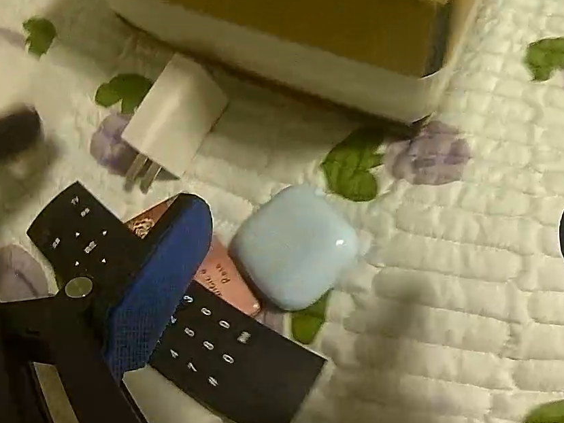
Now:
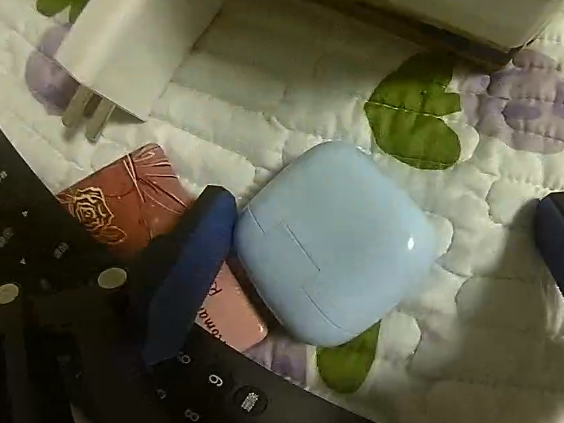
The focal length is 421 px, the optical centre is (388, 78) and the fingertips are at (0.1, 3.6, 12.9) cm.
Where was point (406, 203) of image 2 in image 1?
[340, 220]
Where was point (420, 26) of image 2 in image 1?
[353, 111]
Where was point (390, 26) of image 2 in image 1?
[337, 111]
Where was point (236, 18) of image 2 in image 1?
[237, 109]
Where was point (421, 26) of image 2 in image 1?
[354, 111]
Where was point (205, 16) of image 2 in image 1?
[217, 110]
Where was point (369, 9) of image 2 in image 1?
[321, 102]
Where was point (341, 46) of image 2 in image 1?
[305, 126]
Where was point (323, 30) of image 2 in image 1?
[293, 115]
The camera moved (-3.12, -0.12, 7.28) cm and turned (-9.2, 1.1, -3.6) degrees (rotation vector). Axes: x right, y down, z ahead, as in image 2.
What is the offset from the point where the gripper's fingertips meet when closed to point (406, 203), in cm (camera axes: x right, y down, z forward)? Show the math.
Same point in image 1: (340, 220)
Lens distortion: small
Without the rotation = (340, 220) rotated by (9.2, -1.1, 3.6) degrees = (327, 145)
Shift in x = 327 − 406 = -79 px
Pixels from centre = 327 − 388 = -61 px
Depth = (focal length × move right − pixels from centre × move ahead) / shift = (421 × (-3.12) − (-61) × 7.28) / (-79) = (-1313.52 − (-444.08)) / (-79) = -869.44 / (-79) = 11.0 cm
Right of the camera = (x − centre x) × depth / focal length = (406 − 388) × 11.0 / 421 = 0.5 cm
Down from the camera = (y − centre y) × depth / focal length = (203 − 78) × 11.0 / 421 = 3.3 cm
From the fingertips = (right, down, depth) − fingertips = (0.5, 3.3, 11.0) − (0.1, 3.6, 12.9) = (0.4, -0.3, -1.9) cm
Would closing now pinch that exact spot? yes
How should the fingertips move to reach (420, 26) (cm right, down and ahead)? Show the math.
Same point in image 1: (353, 111)
Lens distortion: small
Without the rotation = (353, 111) rotated by (9.2, -1.1, 3.6) degrees = (345, 41)
Shift in x = 345 − 420 = -75 px
Pixels from centre = 345 − 388 = -43 px
Depth = (focal length × move right − pixels from centre × move ahead) / shift = (421 × (-3.12) − (-43) × 7.28) / (-75) = (-1313.52 − (-313.04)) / (-75) = -1000.48 / (-75) = 13.3 cm
Right of the camera = (x − centre x) × depth / focal length = (420 − 388) × 13.3 / 421 = 1.0 cm
Down from the camera = (y − centre y) × depth / focal length = (26 − 78) × 13.3 / 421 = -1.6 cm
From the fingertips = (right, down, depth) − fingertips = (1.0, -1.6, 13.3) − (0.1, 3.6, 12.9) = (0.9, -5.2, 0.4) cm
Would closing now pinch that exact spot? no
